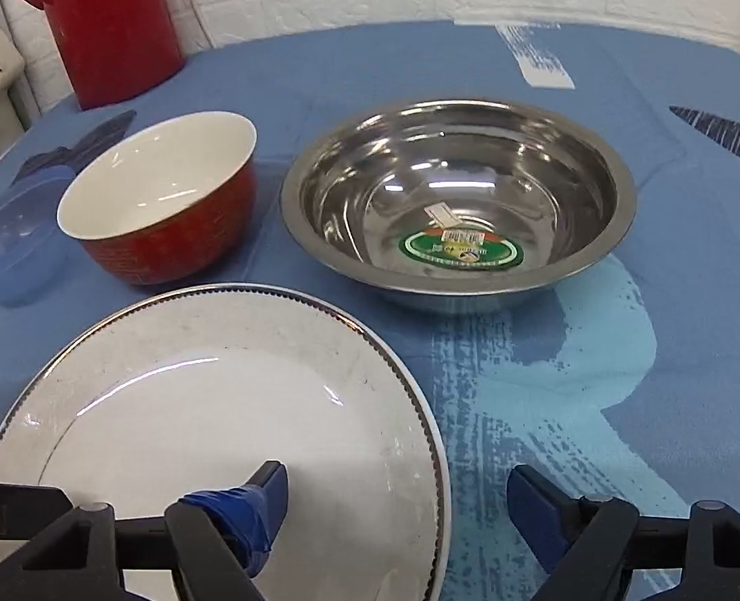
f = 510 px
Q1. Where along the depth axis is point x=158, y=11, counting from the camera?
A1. around 46.9 centimeters

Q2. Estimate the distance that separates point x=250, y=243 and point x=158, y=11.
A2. around 39.4 centimeters

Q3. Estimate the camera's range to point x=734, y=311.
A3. around 19.6 centimeters

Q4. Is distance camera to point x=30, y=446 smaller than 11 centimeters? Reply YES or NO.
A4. NO

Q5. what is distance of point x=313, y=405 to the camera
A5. around 16.1 centimeters

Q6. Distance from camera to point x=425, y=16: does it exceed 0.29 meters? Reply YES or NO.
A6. YES

